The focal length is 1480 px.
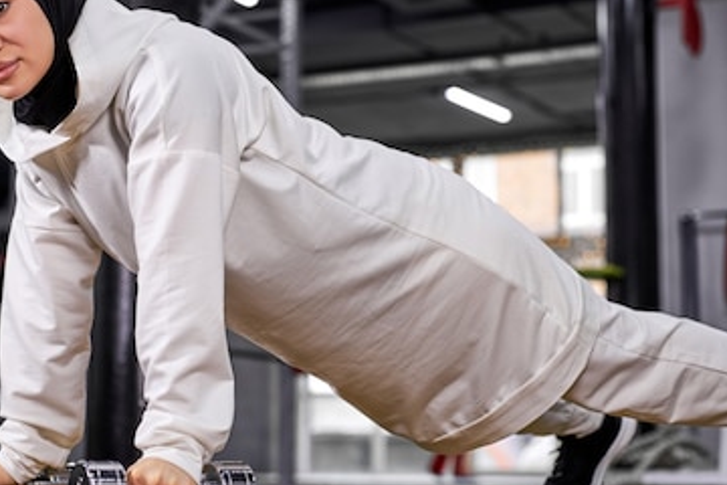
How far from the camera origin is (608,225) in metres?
6.88

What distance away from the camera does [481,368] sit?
6.38 feet

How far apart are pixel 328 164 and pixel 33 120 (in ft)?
1.20

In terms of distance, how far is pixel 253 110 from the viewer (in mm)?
1774

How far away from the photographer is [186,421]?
1599 mm

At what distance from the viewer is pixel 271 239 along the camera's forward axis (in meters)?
1.80

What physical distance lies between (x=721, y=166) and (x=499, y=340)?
19.3ft

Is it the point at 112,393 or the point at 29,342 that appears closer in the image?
the point at 29,342

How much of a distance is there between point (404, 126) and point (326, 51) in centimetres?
224

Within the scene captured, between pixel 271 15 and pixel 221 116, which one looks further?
pixel 271 15

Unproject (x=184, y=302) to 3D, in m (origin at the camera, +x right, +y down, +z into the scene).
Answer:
(-0.20, 0.07, 1.63)

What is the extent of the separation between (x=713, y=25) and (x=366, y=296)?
6.24 m

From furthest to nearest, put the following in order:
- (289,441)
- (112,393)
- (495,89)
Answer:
(495,89)
(289,441)
(112,393)

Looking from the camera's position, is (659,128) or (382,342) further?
(659,128)

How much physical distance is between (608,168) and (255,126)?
17.2ft

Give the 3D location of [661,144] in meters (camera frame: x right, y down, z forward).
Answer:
(1.54, -0.51, 7.72)

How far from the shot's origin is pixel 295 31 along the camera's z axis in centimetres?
687

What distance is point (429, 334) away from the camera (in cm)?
190

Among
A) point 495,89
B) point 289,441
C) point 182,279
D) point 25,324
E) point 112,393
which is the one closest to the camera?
point 182,279

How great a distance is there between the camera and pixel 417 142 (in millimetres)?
12880

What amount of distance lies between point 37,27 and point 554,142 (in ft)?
36.1

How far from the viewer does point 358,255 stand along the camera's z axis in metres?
1.83

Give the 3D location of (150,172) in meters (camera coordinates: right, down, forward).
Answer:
(-0.24, -0.08, 1.66)
